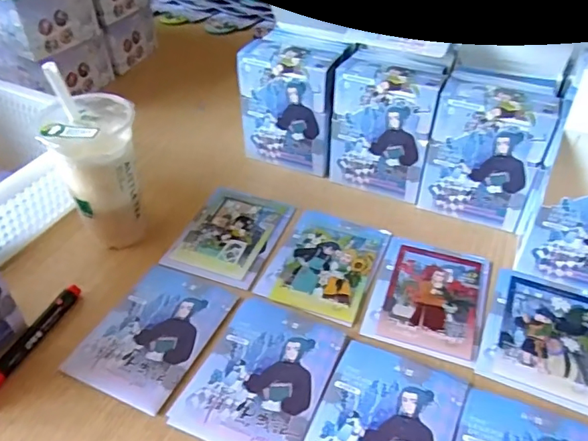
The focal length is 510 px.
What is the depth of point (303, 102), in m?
0.621
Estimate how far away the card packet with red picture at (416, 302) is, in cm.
52.9
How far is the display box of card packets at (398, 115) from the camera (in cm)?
63.3
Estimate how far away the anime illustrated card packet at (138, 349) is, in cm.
49.9
